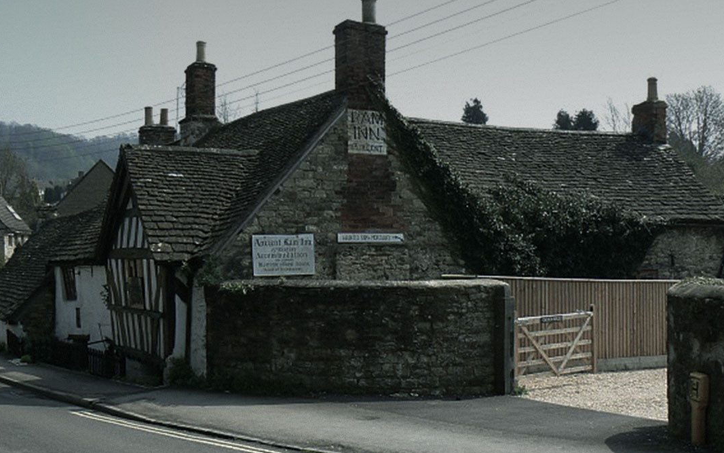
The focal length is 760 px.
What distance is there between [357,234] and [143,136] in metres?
16.3

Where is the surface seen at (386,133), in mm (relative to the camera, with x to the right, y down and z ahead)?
(604, -2301, 18772)

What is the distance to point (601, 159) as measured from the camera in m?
26.5

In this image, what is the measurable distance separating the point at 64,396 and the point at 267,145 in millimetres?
8250

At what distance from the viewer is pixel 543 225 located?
21.6 m

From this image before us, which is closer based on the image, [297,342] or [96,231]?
[297,342]

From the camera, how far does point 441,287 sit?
551 inches

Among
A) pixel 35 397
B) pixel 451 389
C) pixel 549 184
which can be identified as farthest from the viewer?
pixel 549 184

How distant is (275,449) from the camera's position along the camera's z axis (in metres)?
10.5

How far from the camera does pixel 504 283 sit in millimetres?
14375

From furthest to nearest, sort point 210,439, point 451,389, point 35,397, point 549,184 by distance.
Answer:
point 549,184 > point 35,397 > point 451,389 > point 210,439

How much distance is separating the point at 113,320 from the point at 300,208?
6.66 meters

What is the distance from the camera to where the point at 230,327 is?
593 inches

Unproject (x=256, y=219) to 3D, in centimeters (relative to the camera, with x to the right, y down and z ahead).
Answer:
(-236, -15, 1686)

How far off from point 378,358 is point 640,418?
14.9 feet

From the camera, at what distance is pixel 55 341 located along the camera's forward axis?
22765 mm

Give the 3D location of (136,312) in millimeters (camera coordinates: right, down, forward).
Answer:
(-5539, 2118, 18593)

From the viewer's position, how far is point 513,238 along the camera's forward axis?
67.0ft

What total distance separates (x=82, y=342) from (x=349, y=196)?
954 cm

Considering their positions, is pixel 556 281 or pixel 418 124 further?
pixel 418 124

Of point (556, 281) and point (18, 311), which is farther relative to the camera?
point (18, 311)

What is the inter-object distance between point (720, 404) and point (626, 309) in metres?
8.77

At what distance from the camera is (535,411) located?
12.4 metres
